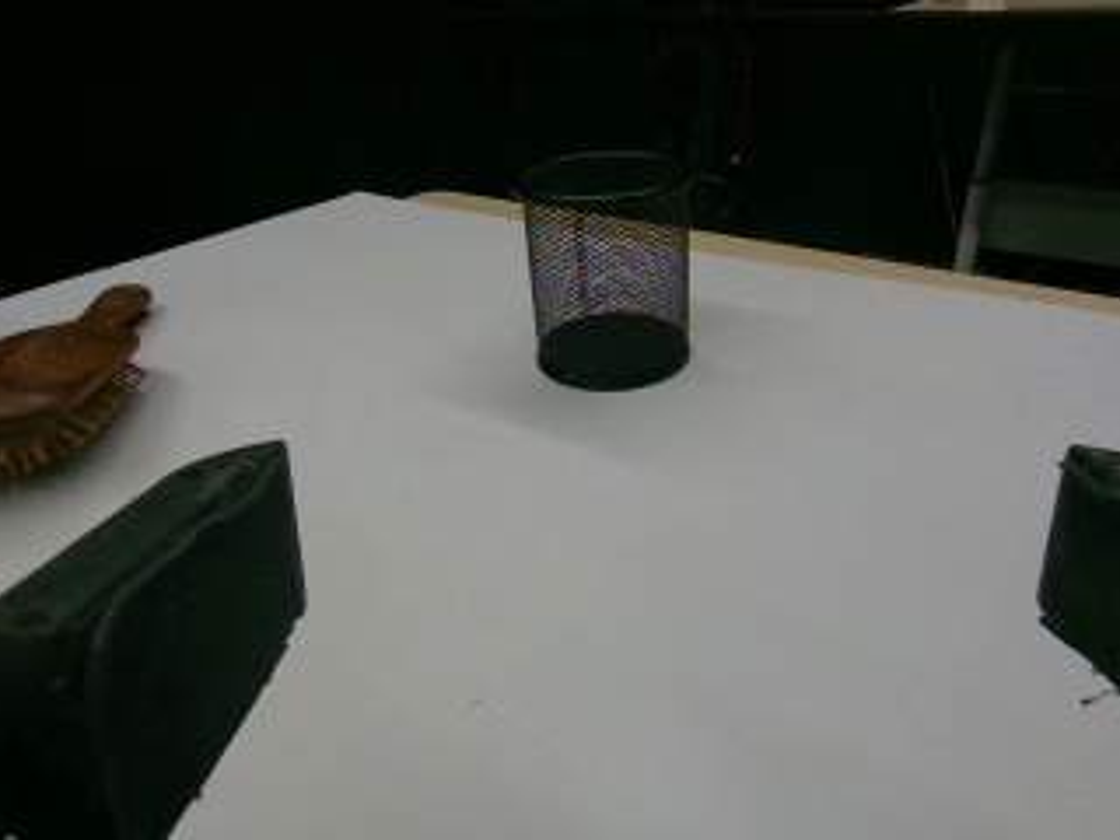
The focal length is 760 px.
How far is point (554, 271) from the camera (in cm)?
36.0
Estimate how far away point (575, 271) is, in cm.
35.2
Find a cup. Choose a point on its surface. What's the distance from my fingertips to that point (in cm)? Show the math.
Where the fingertips would meet: pixel (661, 463), depth ≈ 11.2 cm
Cup: pixel (610, 267), depth ≈ 34.9 cm
Ahead = object depth − fingertip depth = 34.9 − 11.2 = 23.7 cm
Right of the fingertips ≈ -0.4 cm
Down from the fingertips ≈ -7.6 cm
Total distance = √(ahead² + right² + down²) = √(23.7² + (-0.4)² + (-7.6)²) = 24.9 cm
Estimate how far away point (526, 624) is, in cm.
25.1
